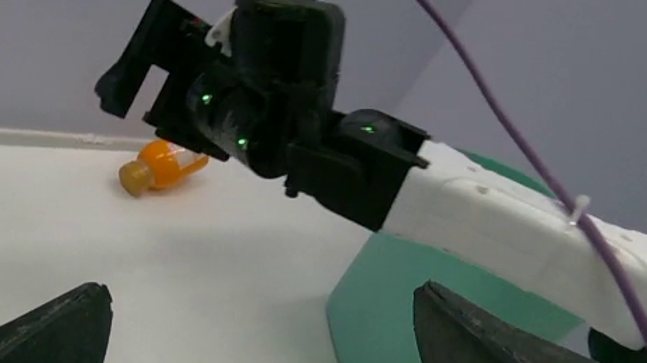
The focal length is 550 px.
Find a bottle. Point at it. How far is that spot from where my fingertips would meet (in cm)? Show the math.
Where the fingertips would meet: pixel (261, 288), depth ≈ 14.9 cm
Bottle: pixel (162, 164), depth ≈ 70.1 cm
Forward = object depth − fingertip depth = 70.1 − 14.9 = 55.2 cm
Right of the fingertips ≈ -14.9 cm
Down from the fingertips ≈ -9.9 cm
Total distance = √(forward² + right² + down²) = √(55.2² + (-14.9)² + (-9.9)²) = 58.0 cm
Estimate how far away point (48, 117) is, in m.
0.72
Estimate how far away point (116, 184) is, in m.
0.71
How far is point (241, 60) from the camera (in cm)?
34.7
